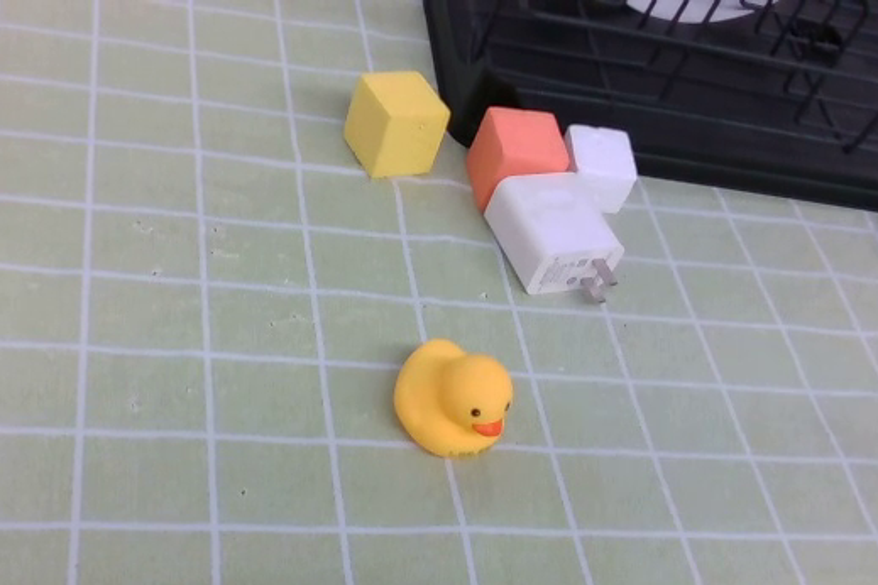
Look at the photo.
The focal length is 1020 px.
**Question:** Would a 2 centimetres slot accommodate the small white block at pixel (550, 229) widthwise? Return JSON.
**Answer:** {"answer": false}

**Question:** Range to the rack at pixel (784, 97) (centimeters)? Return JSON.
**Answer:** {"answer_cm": 60.3}

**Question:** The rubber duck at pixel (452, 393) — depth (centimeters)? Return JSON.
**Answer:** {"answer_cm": 39.7}

